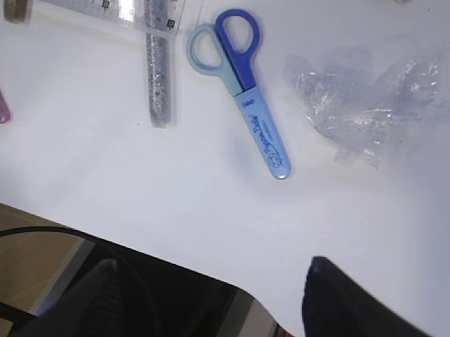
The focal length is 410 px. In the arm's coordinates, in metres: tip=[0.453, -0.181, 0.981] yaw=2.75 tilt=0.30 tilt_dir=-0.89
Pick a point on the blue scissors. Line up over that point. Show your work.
Blue scissors: at (248, 82)
Going straight down, the gripper lands at: (272, 149)
Gap right in the image ≈ -0.019 m
Gap up in the image ≈ 0.046 m
Image right, in the arm's axes = (cos(yaw), sin(yaw)) = (cos(2.75), sin(2.75)) = (-0.924, 0.382)
Image up, in the arm's axes = (-sin(yaw), cos(yaw)) = (-0.382, -0.924)
Move = gap right · image right + gap up · image up = -0.019 · (-0.924, 0.382) + 0.046 · (-0.382, -0.924) = (0.000, -0.050) m
New position = tip + move = (0.453, -0.181) + (0.000, -0.050) = (0.453, -0.231) m
Distance to move = √(0.000² + (-0.050)²) = 0.050 m
Lined up to begin with (within 0.02 m)? 0.050 ≥ 0.02, so no
